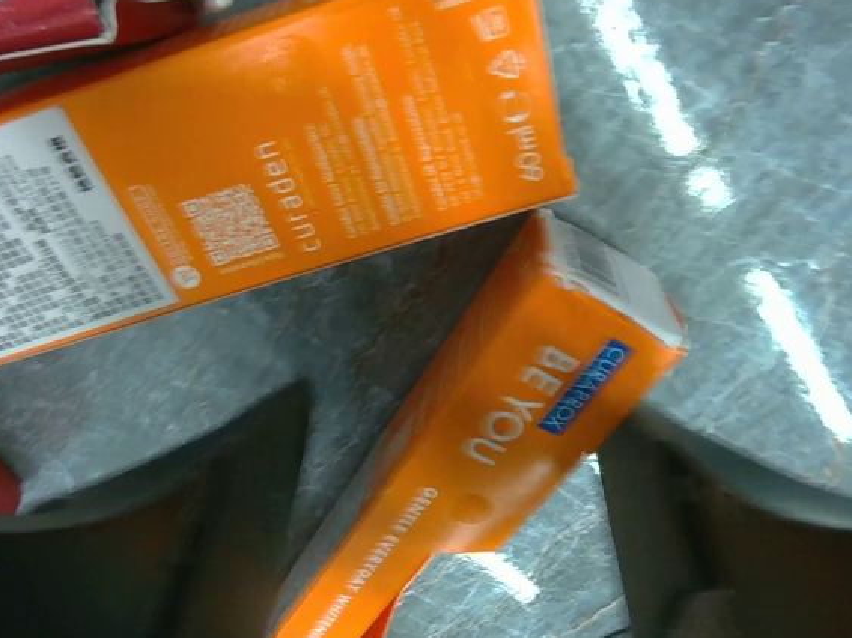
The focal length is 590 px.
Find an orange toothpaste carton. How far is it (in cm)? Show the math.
Pixel: (368, 113)
Opposite edges: (208, 28), (281, 278)
Span in pixels = √((281 − 208)² + (278 − 28)²) = 260 px
Physical span ≈ 3.9 cm
Distance = focal length × physical span ÷ span in pixels = 590 × 3.9 ÷ 260 = 8.8 cm
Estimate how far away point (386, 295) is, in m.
0.139
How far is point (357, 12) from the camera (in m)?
0.080
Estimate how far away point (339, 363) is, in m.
0.148
